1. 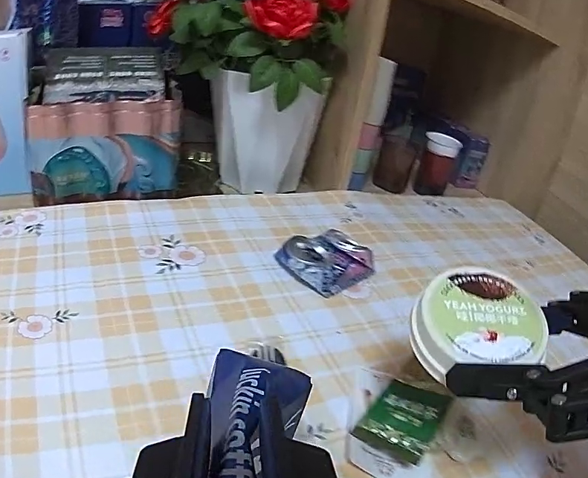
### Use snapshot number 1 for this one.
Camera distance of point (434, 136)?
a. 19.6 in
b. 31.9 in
b

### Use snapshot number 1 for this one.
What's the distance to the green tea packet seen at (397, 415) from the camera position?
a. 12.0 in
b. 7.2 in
a

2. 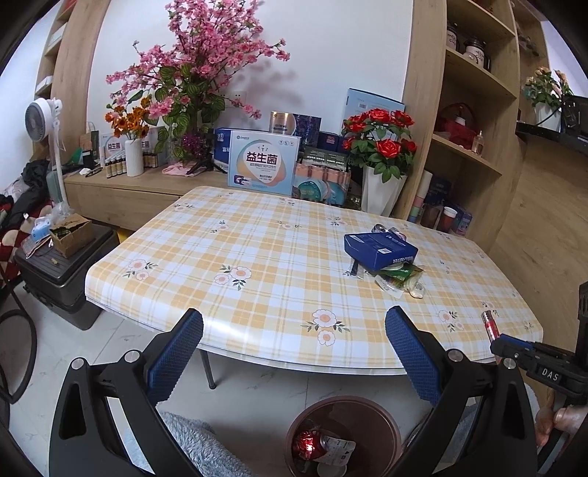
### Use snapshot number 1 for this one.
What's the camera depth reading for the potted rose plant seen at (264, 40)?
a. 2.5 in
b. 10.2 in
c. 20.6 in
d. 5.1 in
c

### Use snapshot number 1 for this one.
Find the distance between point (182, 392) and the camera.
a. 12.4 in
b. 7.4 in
a

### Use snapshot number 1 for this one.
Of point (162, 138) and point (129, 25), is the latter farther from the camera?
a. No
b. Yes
b

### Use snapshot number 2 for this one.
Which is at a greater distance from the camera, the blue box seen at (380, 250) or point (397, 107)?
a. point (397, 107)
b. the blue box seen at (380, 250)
a

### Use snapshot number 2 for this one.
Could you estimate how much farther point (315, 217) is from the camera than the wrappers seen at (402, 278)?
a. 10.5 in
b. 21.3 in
a

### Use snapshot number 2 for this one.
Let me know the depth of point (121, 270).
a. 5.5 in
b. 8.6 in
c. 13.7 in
c

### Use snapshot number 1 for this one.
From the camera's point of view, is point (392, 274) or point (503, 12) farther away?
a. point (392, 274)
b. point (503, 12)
b

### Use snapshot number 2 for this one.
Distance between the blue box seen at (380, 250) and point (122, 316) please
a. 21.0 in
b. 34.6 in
a

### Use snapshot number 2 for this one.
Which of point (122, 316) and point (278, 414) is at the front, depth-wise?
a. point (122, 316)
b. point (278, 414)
a

